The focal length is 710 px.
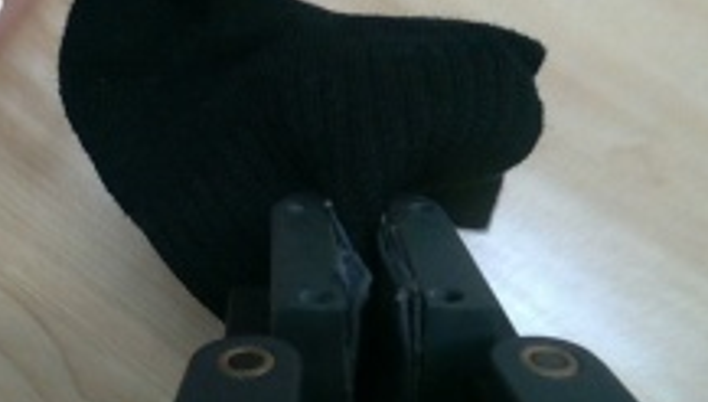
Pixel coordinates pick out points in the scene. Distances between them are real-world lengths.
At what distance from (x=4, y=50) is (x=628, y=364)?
229mm

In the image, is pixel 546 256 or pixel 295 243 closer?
pixel 295 243

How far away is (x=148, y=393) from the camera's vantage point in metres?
0.215

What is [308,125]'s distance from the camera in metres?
0.122

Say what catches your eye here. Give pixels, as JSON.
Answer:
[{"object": "black sock", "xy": [285, 109]}]

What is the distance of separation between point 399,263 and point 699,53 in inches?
8.45

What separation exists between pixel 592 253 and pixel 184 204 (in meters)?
0.159

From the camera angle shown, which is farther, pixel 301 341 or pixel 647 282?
pixel 647 282

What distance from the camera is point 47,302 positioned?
0.214 metres

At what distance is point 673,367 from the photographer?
0.799 ft

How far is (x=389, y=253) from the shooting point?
94 millimetres

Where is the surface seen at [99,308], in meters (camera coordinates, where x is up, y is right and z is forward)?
(-0.034, -0.080, 0.216)

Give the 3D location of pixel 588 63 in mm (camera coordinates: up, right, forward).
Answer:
(48, 81, 254)

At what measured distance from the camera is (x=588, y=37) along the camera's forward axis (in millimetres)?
256

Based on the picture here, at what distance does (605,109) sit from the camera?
253 mm

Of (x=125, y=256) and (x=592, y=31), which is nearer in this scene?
(x=125, y=256)

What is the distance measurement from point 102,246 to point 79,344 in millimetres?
31

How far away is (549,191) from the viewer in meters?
0.246
